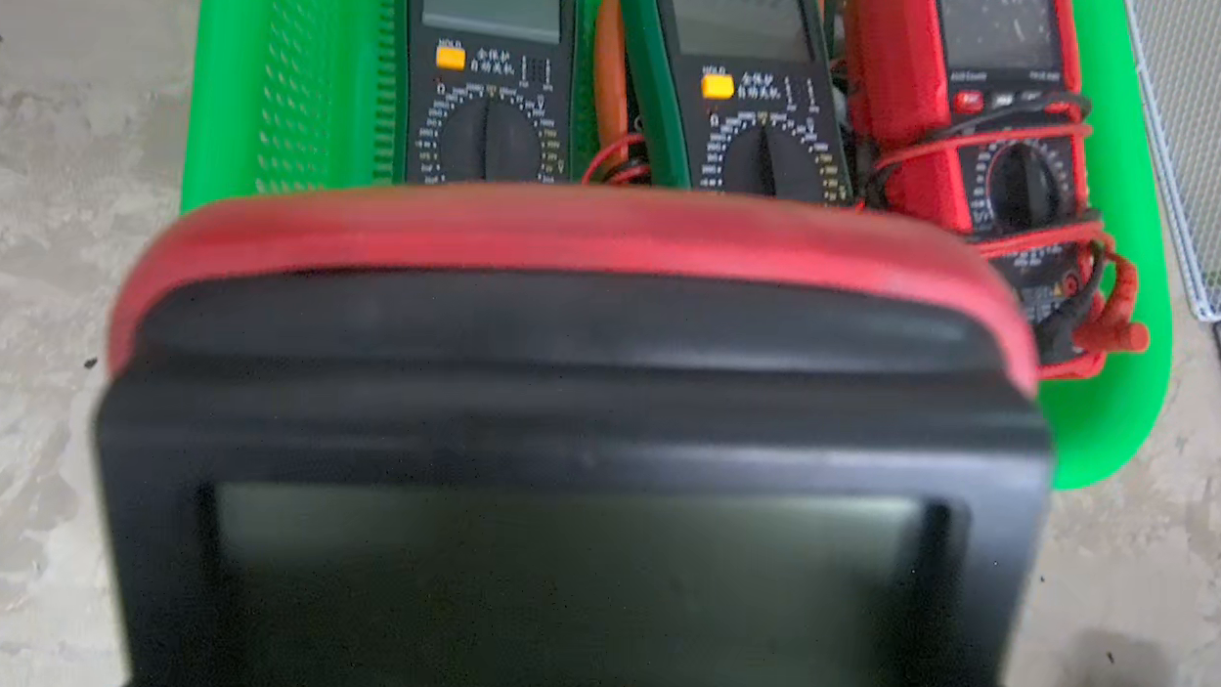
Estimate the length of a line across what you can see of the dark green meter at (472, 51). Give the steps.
Real size ≈ 7.2 cm
Edge pixels: (406, 51), (574, 53)
Apparent size = sqrt((574 - 406)^2 + (53 - 51)^2) = 168 px
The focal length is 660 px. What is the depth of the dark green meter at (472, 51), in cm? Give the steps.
Distance from the camera = focal length * real size / apparent size = 660 * 7.2 / 168 = 28.3 cm
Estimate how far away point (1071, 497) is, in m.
0.360
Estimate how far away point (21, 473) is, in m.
0.245
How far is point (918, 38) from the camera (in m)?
0.244
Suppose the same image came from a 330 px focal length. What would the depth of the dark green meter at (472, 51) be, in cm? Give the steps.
Distance from the camera = focal length * real size / apparent size = 330 * 7.2 / 168 = 14.1 cm
